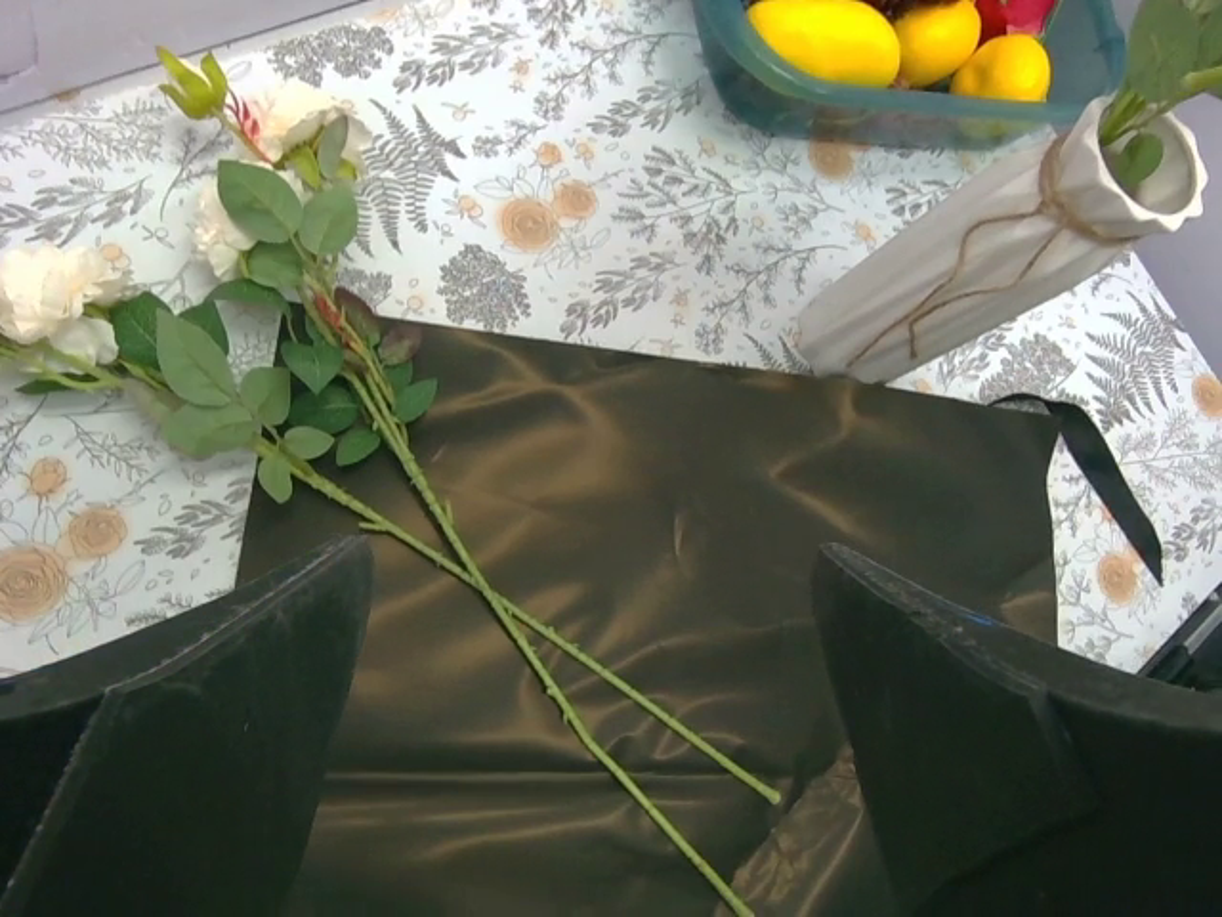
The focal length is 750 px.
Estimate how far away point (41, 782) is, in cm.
6.2
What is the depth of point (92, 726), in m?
0.068
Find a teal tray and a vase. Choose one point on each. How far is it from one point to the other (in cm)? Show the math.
Teal tray: at (839, 111), depth ≈ 54.2 cm
Vase: at (955, 270), depth ≈ 39.7 cm
Difference in the image plane ≈ 15.5 cm
Depth difference = 54.2 - 39.7 = 14.5 cm
Distance = √(difference in the image plane² + depth difference²) = √(15.5² + 14.5²) = 21.2 cm
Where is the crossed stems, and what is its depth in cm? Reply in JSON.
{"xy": [505, 621], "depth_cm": 44.0}
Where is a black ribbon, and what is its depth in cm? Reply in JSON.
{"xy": [1108, 478], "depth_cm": 60.2}
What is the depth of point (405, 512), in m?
0.442
